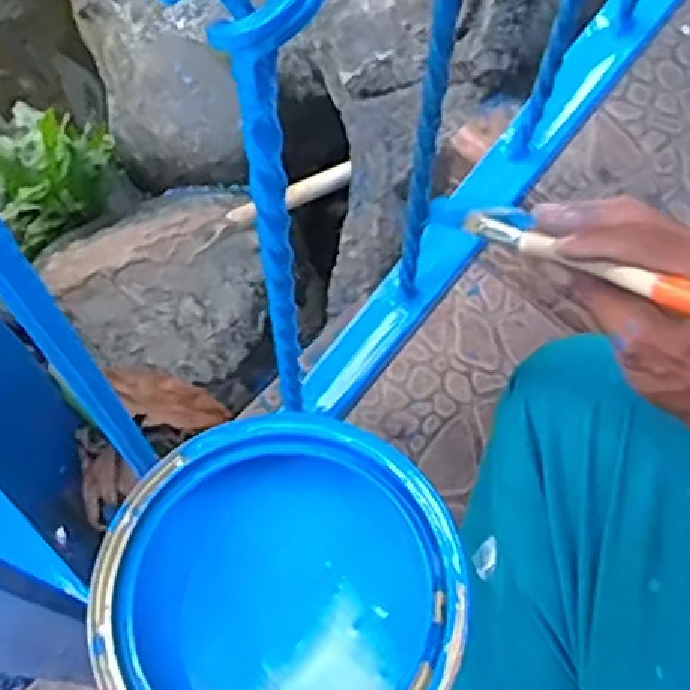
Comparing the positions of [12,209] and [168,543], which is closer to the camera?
[168,543]

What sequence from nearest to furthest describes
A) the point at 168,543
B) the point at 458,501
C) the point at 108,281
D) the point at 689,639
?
the point at 168,543 < the point at 689,639 < the point at 458,501 < the point at 108,281

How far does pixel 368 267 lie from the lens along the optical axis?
0.83 m

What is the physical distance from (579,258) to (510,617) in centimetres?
30.7

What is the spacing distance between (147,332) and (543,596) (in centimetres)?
51.9

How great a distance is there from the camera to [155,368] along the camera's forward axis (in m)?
0.97

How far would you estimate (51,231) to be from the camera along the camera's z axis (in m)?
1.02

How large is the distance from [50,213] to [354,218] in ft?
1.23

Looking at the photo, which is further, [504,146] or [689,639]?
[504,146]

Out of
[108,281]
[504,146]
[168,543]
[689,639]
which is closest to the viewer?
[168,543]

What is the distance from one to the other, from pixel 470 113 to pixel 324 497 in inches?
19.98

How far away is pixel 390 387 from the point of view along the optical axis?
0.78m

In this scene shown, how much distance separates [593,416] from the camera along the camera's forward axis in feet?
1.96

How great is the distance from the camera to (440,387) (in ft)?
2.58

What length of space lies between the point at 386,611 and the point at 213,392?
732 mm

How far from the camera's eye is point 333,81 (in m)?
0.87

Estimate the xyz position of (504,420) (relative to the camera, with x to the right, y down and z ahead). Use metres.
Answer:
(0.117, 0.055, 0.645)

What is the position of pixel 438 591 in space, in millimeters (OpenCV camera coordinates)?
(29, 75, 271)

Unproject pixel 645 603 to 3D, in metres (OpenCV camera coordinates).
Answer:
(0.190, 0.163, 0.557)

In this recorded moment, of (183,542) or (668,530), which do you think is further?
(668,530)

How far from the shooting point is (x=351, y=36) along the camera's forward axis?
86.5 centimetres

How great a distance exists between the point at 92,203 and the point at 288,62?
0.939ft

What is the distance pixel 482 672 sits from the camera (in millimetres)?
657
